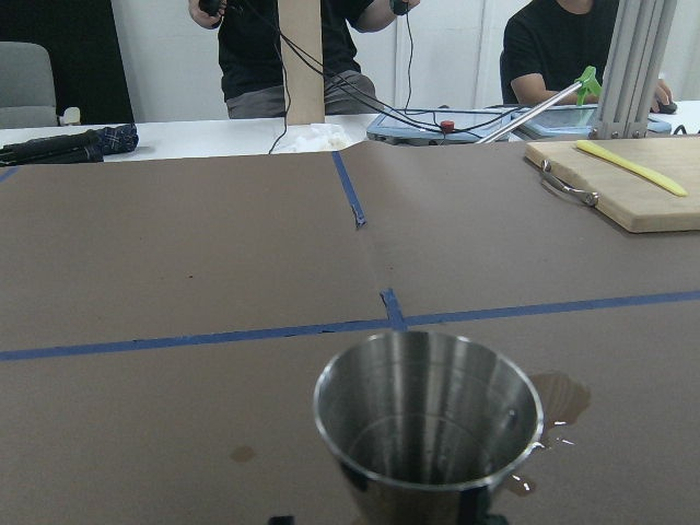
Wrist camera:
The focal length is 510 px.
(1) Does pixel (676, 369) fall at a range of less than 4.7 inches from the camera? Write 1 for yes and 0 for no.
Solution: 0
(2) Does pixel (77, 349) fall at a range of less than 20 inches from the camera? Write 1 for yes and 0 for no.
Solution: 1
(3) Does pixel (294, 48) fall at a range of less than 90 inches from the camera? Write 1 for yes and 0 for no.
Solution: 1
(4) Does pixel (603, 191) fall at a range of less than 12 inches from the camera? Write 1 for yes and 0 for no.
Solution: 0
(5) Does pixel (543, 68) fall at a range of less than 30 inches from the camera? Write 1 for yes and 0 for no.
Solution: 0
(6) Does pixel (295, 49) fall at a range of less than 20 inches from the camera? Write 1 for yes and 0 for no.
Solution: 0
